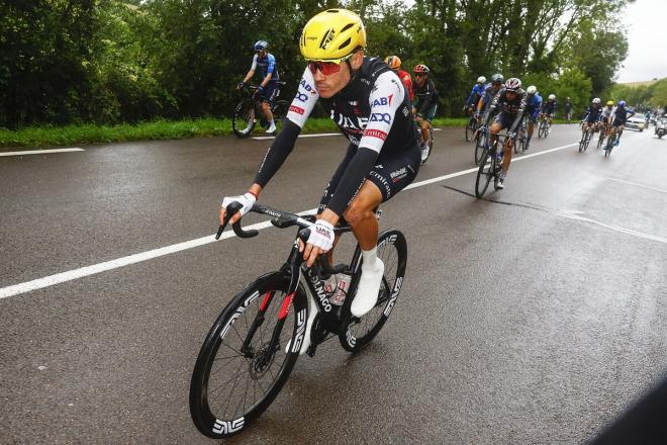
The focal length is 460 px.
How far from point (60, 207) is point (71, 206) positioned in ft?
0.38

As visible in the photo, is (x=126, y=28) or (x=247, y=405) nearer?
(x=247, y=405)

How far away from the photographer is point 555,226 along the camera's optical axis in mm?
7164

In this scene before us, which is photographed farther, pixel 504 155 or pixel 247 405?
pixel 504 155

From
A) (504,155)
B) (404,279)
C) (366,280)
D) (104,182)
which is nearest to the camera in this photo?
(366,280)

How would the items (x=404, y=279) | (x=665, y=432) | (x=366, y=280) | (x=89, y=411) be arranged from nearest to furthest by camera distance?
1. (x=665, y=432)
2. (x=89, y=411)
3. (x=366, y=280)
4. (x=404, y=279)

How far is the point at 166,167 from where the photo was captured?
25.6 ft

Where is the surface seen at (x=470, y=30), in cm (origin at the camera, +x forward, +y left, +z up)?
(2833, -844, 1180)

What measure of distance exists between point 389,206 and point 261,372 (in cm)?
480

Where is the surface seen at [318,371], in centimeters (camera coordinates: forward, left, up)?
(314, 10, -102)

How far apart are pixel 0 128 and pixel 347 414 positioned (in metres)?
9.16

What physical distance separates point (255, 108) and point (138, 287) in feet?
28.7

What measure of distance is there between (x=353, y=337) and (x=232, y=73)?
1227cm

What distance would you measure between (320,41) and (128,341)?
2.32 m

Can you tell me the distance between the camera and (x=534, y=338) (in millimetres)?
3867

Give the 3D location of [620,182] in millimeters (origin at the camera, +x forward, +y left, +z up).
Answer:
(11906, -7420, 1034)

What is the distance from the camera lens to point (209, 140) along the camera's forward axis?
10.9 metres

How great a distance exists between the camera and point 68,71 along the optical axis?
9.95 meters

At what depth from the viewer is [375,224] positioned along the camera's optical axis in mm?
2904

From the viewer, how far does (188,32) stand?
12781mm

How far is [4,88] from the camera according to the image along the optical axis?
9062mm

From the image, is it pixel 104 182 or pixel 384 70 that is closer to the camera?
pixel 384 70

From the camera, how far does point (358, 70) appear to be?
2.83 m
